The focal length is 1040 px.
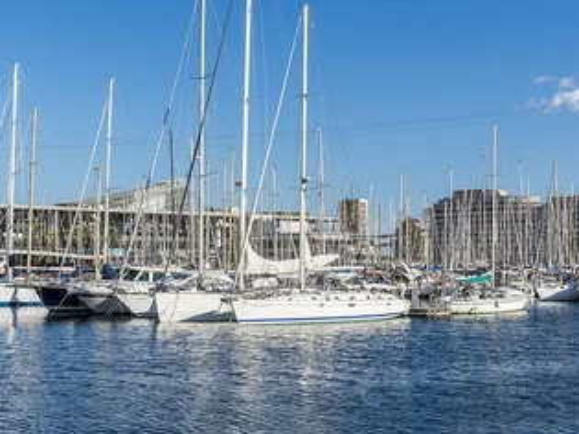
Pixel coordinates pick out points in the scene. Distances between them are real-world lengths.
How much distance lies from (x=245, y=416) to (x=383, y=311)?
141 feet

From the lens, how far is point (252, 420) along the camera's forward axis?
32910 millimetres

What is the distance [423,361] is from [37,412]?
23.1 metres

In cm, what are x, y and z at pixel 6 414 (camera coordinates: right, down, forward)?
(-926, 646, 3341)

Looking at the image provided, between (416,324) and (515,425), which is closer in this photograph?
(515,425)

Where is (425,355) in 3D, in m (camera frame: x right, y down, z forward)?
(7.10, 7.26, 54.13)

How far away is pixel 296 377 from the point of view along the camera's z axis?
43.8m

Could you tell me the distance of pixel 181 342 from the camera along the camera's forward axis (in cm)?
5733

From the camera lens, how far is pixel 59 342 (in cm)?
5855

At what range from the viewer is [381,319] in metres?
76.4

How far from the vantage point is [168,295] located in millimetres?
69054

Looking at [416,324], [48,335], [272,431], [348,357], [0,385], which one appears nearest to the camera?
[272,431]

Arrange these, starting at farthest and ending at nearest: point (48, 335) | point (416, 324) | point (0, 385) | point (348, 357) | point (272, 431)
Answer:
point (416, 324) → point (48, 335) → point (348, 357) → point (0, 385) → point (272, 431)

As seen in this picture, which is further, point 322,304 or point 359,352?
point 322,304

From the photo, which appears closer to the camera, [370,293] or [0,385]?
[0,385]

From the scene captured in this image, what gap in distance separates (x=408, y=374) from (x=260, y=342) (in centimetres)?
1407

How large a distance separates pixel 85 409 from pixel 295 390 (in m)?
8.79

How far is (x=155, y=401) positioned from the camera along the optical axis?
36303 mm

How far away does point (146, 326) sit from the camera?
226 ft

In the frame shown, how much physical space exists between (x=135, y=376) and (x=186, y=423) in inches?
471

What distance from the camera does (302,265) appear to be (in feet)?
229

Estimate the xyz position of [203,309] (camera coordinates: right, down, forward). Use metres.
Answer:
(-5.77, 6.21, 68.90)

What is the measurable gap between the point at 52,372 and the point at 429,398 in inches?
662
